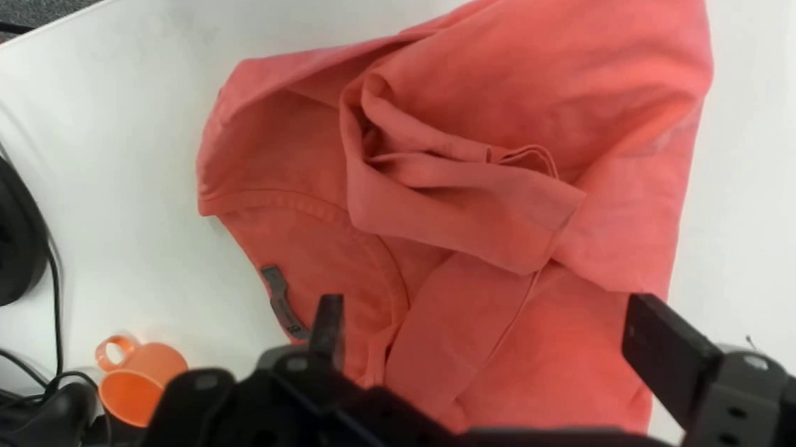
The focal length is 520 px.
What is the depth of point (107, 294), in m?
0.406
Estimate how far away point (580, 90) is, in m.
0.249
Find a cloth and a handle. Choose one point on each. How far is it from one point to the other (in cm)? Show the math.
Cloth: at (445, 163), depth: about 23.6 cm
Handle: at (124, 341), depth: about 41.9 cm
Offset in the image plane: about 26.4 cm
Depth offset = 41.9 - 23.6 = 18.3 cm
Distance = sqrt(offset in the image plane^2 + depth offset^2) = sqrt(26.4^2 + 18.3^2) = 32.1 cm
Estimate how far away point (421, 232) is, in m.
0.266
